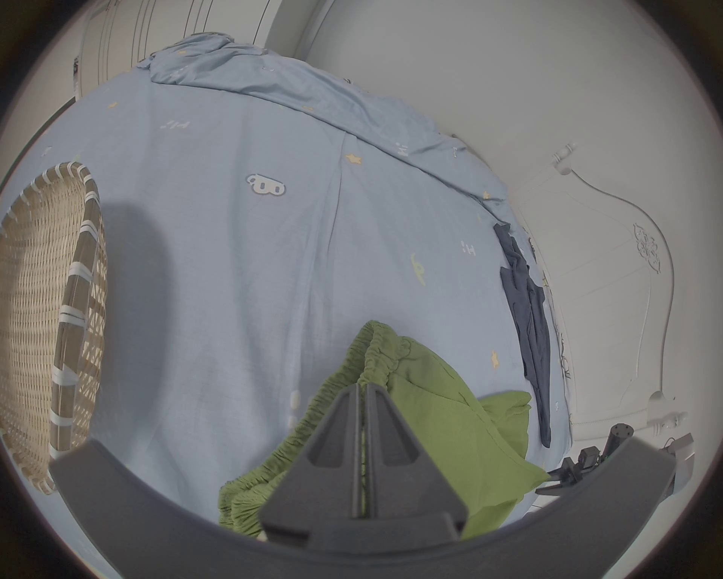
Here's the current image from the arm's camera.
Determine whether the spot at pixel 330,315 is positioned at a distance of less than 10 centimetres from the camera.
no
